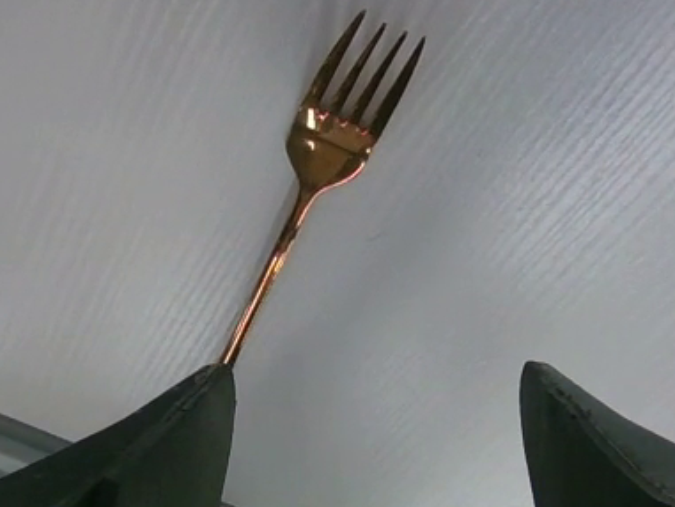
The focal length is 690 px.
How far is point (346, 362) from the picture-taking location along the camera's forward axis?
0.25m

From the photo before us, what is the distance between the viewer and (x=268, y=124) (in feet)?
0.66

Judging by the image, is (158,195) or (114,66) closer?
(114,66)

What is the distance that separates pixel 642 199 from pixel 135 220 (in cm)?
15.6

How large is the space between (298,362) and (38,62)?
12.8 centimetres

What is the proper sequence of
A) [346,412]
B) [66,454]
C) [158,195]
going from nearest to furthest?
[66,454] → [158,195] → [346,412]

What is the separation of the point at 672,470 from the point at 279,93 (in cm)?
14.4

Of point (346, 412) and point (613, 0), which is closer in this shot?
point (613, 0)

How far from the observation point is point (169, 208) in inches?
8.68

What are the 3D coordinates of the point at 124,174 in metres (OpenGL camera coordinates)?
(-0.065, 0.024, -0.215)

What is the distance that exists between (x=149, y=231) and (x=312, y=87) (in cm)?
7.5

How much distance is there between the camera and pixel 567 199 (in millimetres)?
203

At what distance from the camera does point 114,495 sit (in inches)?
3.28

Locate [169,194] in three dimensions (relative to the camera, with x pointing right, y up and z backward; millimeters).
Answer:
(-52, 18, -218)

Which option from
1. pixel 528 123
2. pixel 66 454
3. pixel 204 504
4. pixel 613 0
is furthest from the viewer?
pixel 528 123

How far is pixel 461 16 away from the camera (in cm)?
17.8

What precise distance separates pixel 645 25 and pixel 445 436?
0.538 ft

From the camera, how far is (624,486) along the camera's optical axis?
0.08 metres

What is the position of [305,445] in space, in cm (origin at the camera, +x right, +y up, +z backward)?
(-1.3, -7.9, -28.0)

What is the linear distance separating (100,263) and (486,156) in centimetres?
13.2

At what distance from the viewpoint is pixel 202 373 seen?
0.451 ft

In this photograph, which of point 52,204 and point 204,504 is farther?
point 52,204

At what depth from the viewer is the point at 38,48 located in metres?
0.20
